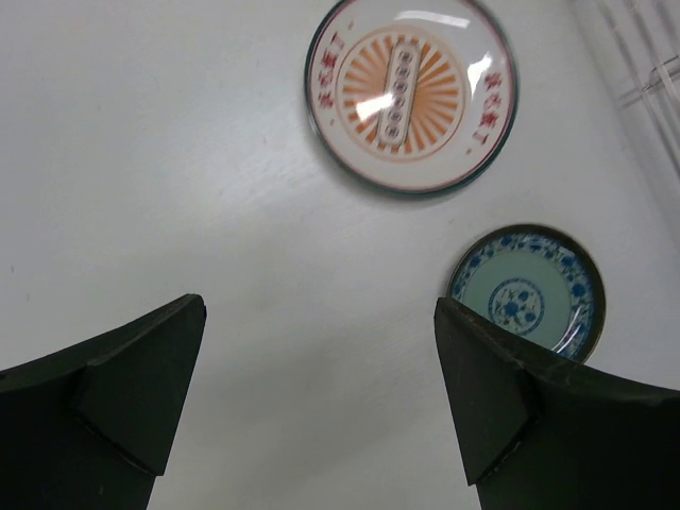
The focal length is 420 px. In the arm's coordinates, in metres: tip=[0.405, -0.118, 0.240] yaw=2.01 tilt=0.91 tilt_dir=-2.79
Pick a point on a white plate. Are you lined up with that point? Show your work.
White plate: at (411, 79)
Going straight down, the gripper lands at: (300, 283)
Gap right in the image ≈ 0.092 m
Gap up in the image ≈ 0.173 m
Image right, in the arm's axes = (cos(yaw), sin(yaw)) = (cos(2.01), sin(2.01)) = (-0.425, 0.905)
Image up, in the arm's axes = (-sin(yaw), cos(yaw)) = (-0.905, -0.425)
Move = gap right · image right + gap up · image up = 0.092 · (-0.425, 0.905) + 0.173 · (-0.905, -0.425) = (-0.196, 0.010) m
Goal = tip + move = (0.405, -0.118) + (-0.196, 0.010) = (0.209, -0.108) m
Length of the move = √((-0.196)² + 0.010²) = 0.196 m
Lined up (within 0.02 m)? 0.196 ≥ 0.02, so no
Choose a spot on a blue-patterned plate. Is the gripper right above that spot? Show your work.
Blue-patterned plate: at (527, 276)
Going straight down, the gripper lands at: (300, 283)
Gap right in the image ≈ 0.206 m
Gap up in the image ≈ 0.006 m
Image right, in the arm's axes = (cos(yaw), sin(yaw)) = (cos(2.01), sin(2.01)) = (-0.425, 0.905)
Image up, in the arm's axes = (-sin(yaw), cos(yaw)) = (-0.905, -0.425)
Move = gap right · image right + gap up · image up = 0.206 · (-0.425, 0.905) + 0.006 · (-0.905, -0.425) = (-0.093, 0.184) m
Goal = tip + move = (0.405, -0.118) + (-0.093, 0.184) = (0.312, 0.066) m
Length of the move = √((-0.093)² + 0.184²) = 0.206 m
Lined up (within 0.02 m)? 0.206 ≥ 0.02, so no
